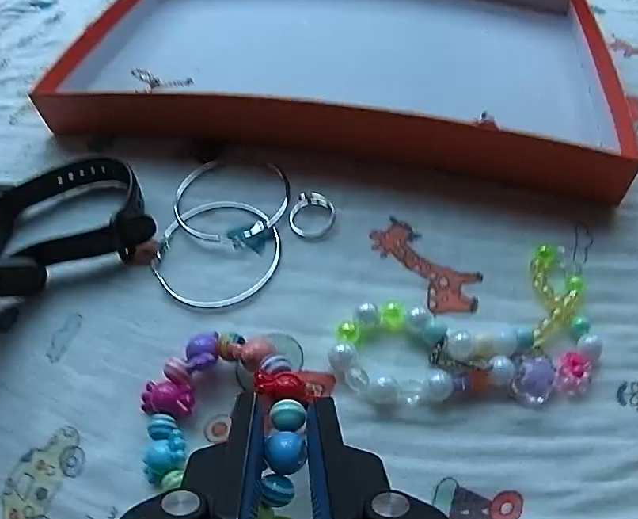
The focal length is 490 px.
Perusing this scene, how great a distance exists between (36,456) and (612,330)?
21.5 cm

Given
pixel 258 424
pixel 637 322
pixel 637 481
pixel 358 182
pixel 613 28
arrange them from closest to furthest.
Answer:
1. pixel 258 424
2. pixel 637 481
3. pixel 637 322
4. pixel 358 182
5. pixel 613 28

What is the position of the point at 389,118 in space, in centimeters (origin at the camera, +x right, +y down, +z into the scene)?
(2.8, -5.5, 18.5)

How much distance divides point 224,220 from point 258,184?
2.3cm

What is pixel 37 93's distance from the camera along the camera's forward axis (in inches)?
8.57

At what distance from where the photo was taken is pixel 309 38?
267 millimetres

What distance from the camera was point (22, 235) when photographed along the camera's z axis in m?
0.20

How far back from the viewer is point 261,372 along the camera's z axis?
0.463 feet

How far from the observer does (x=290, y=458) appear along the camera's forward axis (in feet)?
0.35

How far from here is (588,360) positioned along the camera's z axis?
14.7 cm

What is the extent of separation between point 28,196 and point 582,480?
0.847 feet

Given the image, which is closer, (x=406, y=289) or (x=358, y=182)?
(x=406, y=289)

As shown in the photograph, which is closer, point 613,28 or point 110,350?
point 110,350

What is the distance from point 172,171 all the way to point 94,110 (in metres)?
0.06

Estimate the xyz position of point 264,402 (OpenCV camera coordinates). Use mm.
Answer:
(-14, 38, 126)

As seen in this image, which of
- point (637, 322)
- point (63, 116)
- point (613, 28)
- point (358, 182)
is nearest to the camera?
point (637, 322)

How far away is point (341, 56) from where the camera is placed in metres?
0.25

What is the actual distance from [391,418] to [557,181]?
120 millimetres

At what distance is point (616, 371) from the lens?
148 millimetres

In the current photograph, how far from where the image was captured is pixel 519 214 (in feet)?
0.62

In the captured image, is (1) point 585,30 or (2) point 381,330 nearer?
(2) point 381,330

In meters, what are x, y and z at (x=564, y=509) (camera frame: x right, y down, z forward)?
(0.079, 0.076, 0.124)

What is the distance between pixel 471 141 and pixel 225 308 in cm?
11.4
